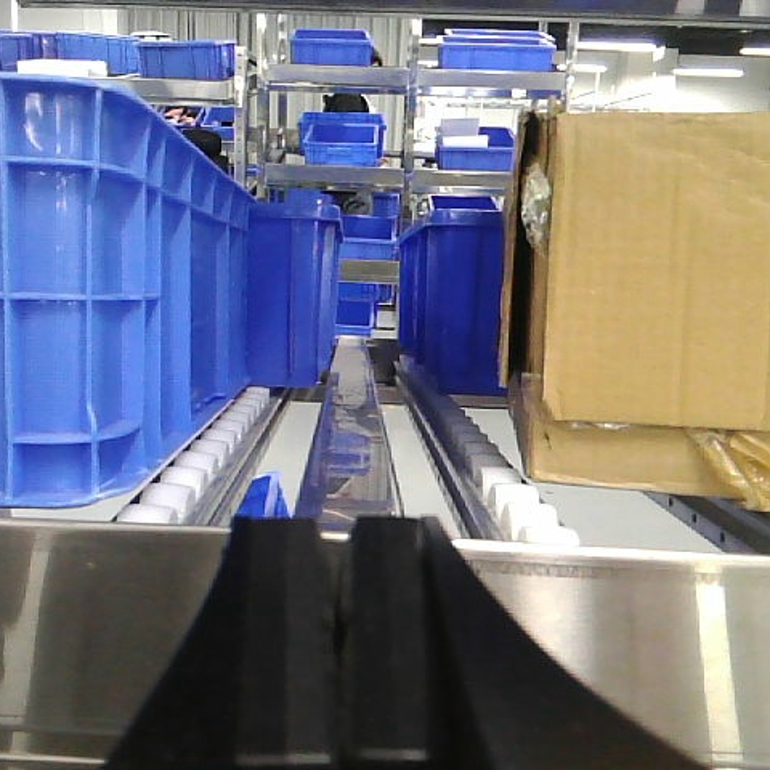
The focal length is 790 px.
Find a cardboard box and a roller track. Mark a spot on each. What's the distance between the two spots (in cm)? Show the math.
Cardboard box: at (688, 307), depth: about 40.0 cm
Roller track: at (496, 483), depth: about 42.3 cm
Gap across the image: about 13.0 cm
Depth gap = 42.3 - 40.0 = 2.3 cm
Straight-line distance = sqrt(gap across the image^2 + depth gap^2) = sqrt(13.0^2 + 2.3^2) = 13.2 cm
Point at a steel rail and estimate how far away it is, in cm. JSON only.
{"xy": [656, 644], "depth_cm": 24.4}
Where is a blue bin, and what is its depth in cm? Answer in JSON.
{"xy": [32, 273], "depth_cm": 30.2}
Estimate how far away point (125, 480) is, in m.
0.335
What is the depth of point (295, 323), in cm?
73.9
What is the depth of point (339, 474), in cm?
34.6
